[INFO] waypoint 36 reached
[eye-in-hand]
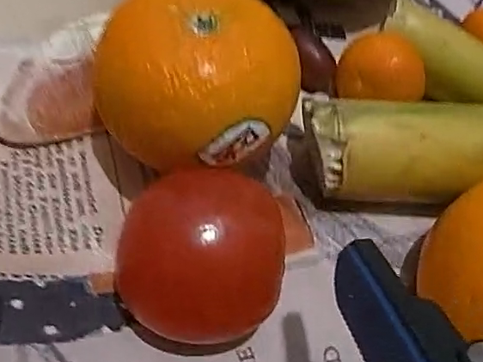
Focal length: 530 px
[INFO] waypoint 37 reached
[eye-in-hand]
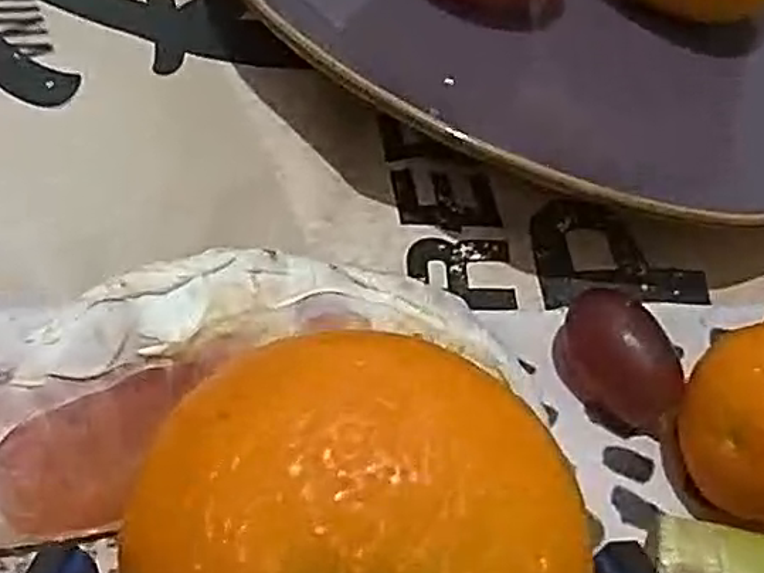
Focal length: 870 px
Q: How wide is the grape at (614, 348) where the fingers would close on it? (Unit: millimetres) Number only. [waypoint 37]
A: 29
